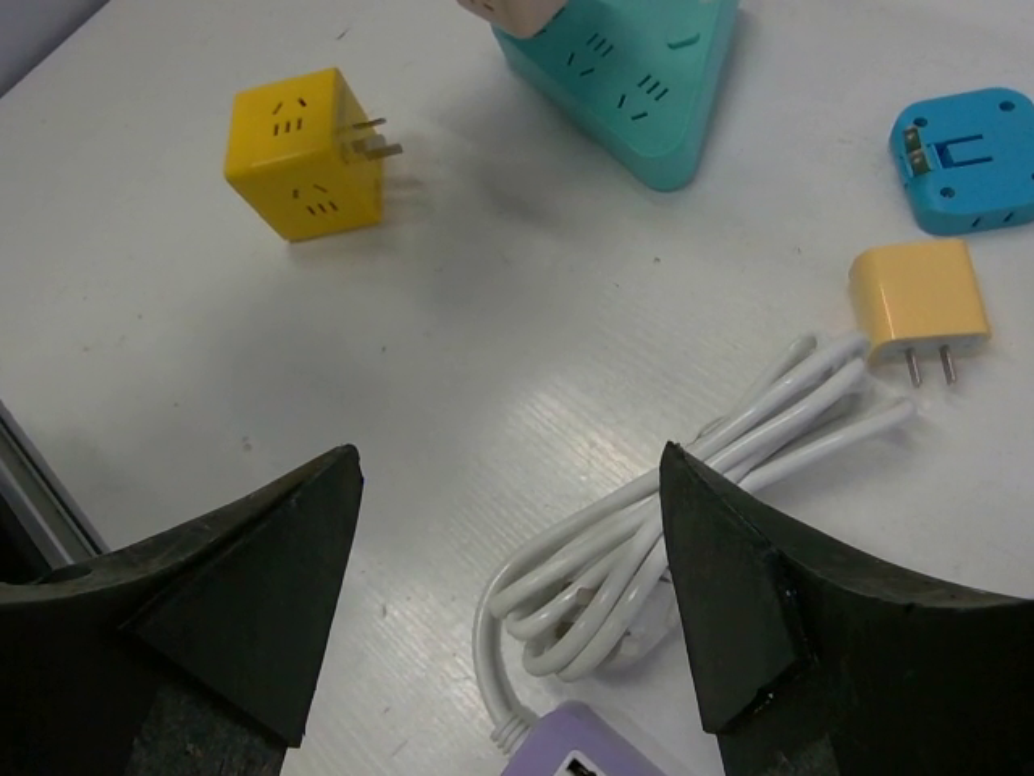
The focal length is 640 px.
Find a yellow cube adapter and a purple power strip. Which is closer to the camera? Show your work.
Yellow cube adapter: pixel (307, 152), depth: about 30.2 cm
Purple power strip: pixel (572, 742), depth: about 21.2 cm
Compare the depths: 21.2 < 30.2
Answer: purple power strip
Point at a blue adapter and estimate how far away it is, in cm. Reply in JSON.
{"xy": [960, 146], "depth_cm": 27.8}
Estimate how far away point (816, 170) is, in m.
0.307
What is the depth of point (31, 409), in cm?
35.9
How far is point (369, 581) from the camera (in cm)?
28.0
